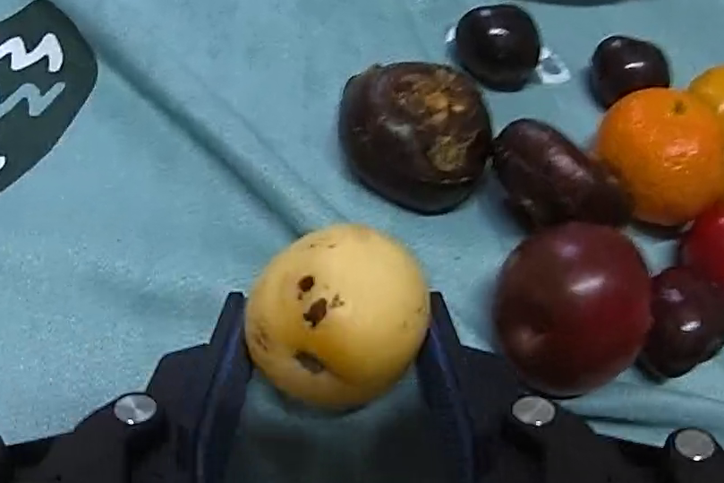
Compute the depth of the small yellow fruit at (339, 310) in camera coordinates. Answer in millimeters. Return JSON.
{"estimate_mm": 97}
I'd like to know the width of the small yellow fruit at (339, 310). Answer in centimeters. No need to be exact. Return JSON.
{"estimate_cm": 3}
